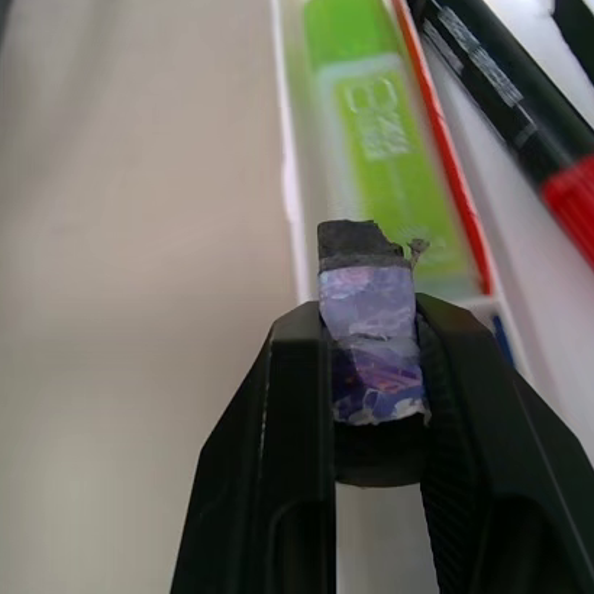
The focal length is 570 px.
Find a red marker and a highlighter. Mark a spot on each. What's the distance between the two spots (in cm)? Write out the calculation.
Red marker: pixel (546, 109), depth ≈ 14.3 cm
Highlighter: pixel (371, 123), depth ≈ 15.2 cm
Offset across the image ≈ 4.4 cm
Depth offset = 15.2 - 14.3 = 0.9 cm
Distance = sqrt(offset across the image^2 + depth offset^2) = sqrt(4.4^2 + 0.9^2) = 4.5 cm
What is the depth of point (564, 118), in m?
0.14
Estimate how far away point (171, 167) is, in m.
0.18
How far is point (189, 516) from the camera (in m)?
0.06
